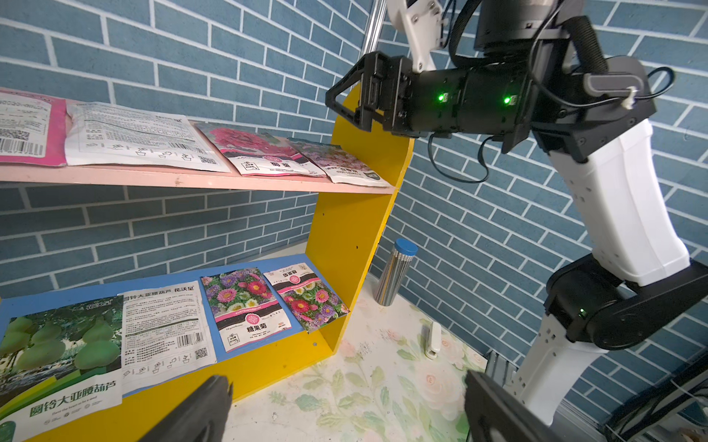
I'm wondering how far the surface at [267, 341] is from the surface at [474, 221]. Give it in meters. Format: JSON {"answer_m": 0.629}
Say the depth of the surface at [502, 386]. Give it in meters. Format: JSON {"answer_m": 0.670}
farther from camera: the surface at [267, 341] than the surface at [312, 111]? Format: JSON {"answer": false}
The surface at [485, 415] or the surface at [364, 203], which one's closer? Format: JSON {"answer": "surface at [485, 415]"}
Estimate, in the real 3D scene, the distance from the surface at [364, 203] to the surface at [485, 415]. Give it in meters. Format: JSON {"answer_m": 0.405}
How far do you reckon the surface at [312, 111] is from the surface at [502, 386] (meters)? Format: JSON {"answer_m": 0.906}
